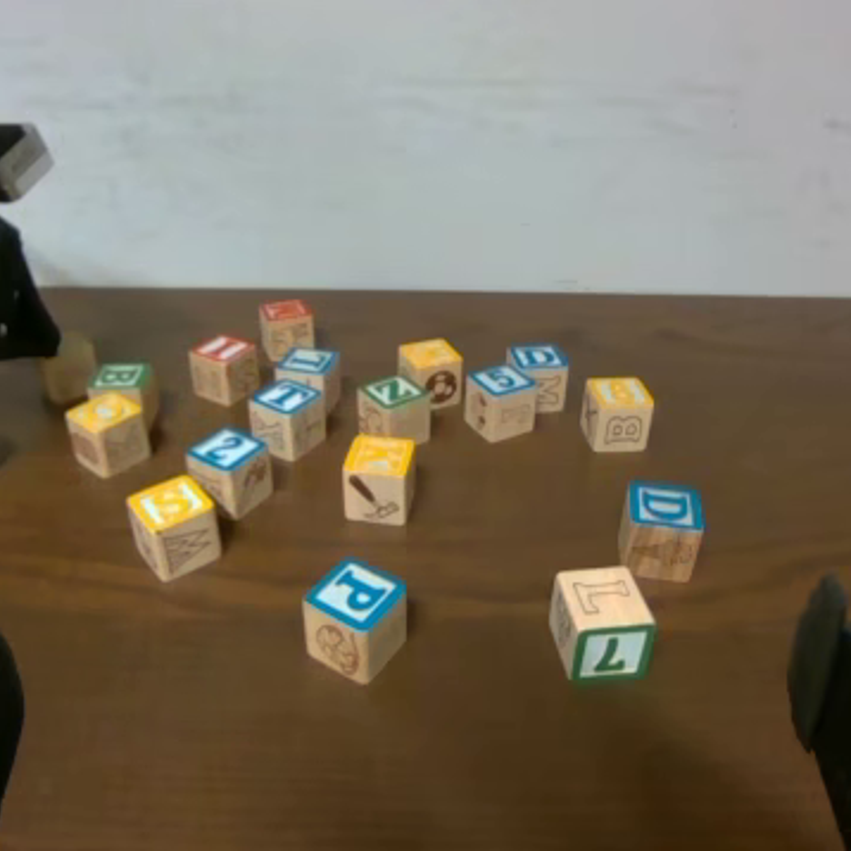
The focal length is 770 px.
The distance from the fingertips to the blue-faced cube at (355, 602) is 196 millimeters.
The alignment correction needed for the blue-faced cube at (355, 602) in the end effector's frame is 17 millimeters left and 110 millimeters down.
